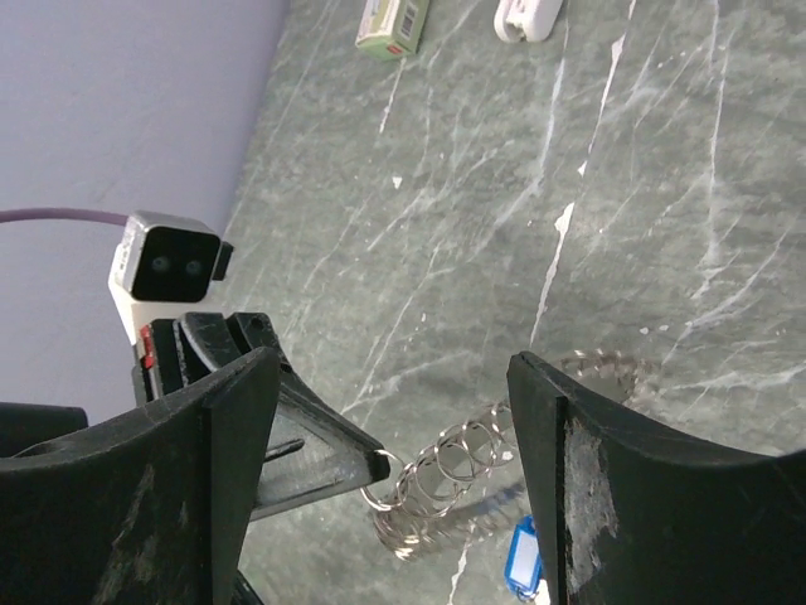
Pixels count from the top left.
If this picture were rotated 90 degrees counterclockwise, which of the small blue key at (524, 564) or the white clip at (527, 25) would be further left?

the white clip

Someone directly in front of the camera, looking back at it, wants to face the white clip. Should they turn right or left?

left

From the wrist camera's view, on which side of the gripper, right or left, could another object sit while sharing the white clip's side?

right

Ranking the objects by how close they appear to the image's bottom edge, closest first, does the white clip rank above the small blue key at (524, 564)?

no

